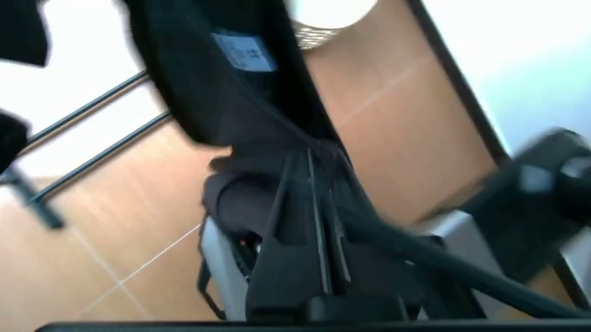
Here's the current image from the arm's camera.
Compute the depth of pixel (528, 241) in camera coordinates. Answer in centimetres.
It's roughly 38.6 centimetres from the lens.
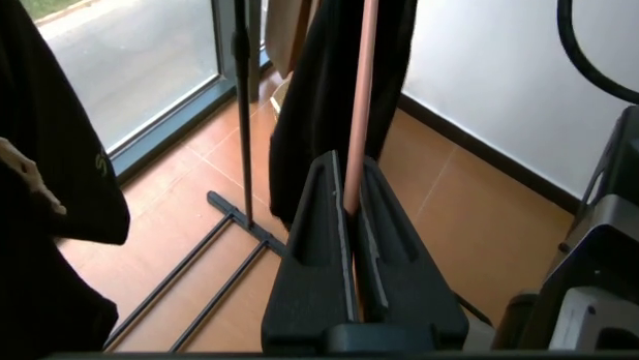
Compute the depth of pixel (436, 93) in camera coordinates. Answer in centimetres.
It's roughly 142.3 centimetres from the lens.
